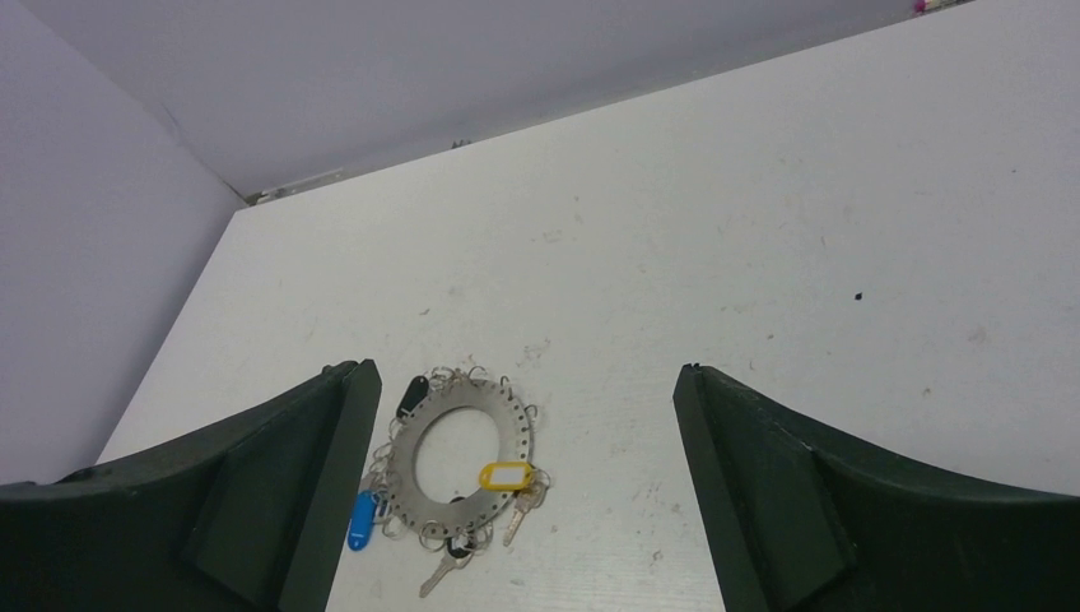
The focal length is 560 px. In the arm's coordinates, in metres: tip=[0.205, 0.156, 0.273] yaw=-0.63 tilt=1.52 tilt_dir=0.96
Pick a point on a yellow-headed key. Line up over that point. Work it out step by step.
Yellow-headed key: at (504, 477)
Spot straight below the gripper: (695, 574)
Offset right in the picture ≈ -0.136 m
Offset up in the picture ≈ 0.081 m
Picture right, in the arm's axes = (cos(yaw), sin(yaw)) = (cos(-0.63), sin(-0.63)) = (0.808, -0.589)
Picture up, in the arm's axes = (-sin(yaw), cos(yaw)) = (0.589, 0.808)
Move = offset right × picture right + offset up × picture up = -0.136 × (0.808, -0.589) + 0.081 × (0.589, 0.808) = (-0.062, 0.146) m
Target = tip + move = (0.205, 0.156) + (-0.062, 0.146) = (0.143, 0.302) m
Length of the move = √((-0.062)² + 0.146²) = 0.159 m
Lined up already (within 0.02 m)? 0.159 ≥ 0.02, so no
